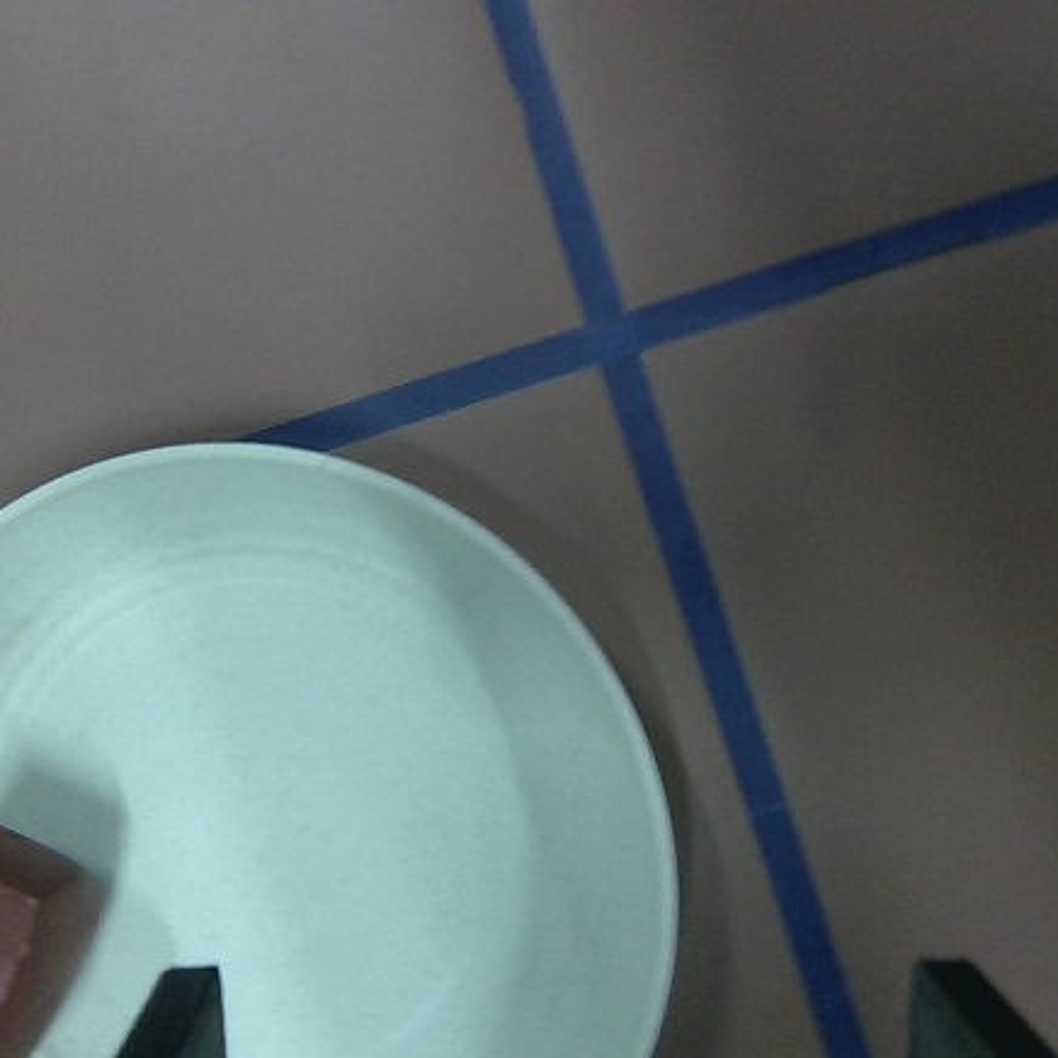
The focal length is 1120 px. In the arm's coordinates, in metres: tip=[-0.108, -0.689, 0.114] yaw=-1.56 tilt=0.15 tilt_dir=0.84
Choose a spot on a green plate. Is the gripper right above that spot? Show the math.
Green plate: pixel (345, 763)
Spot straight below the gripper: (575, 835)
Offset right in the image ≈ -0.056 m
Offset up in the image ≈ 0.015 m
Image right, in the arm's axes = (cos(yaw), sin(yaw)) = (cos(-1.56), sin(-1.56)) = (0.011, -1.000)
Image up, in the arm's axes = (-sin(yaw), cos(yaw)) = (1.000, 0.011)
Move = offset right · image right + offset up · image up = -0.056 · (0.011, -1.000) + 0.015 · (1.000, 0.011) = (0.014, 0.056) m
New position = tip + move = (-0.108, -0.689) + (0.014, 0.056) = (-0.094, -0.633) m
Distance to move = √(0.014² + 0.056²) = 0.058 m
Lined up (within 0.02 m)? 0.058 ≥ 0.02, so no
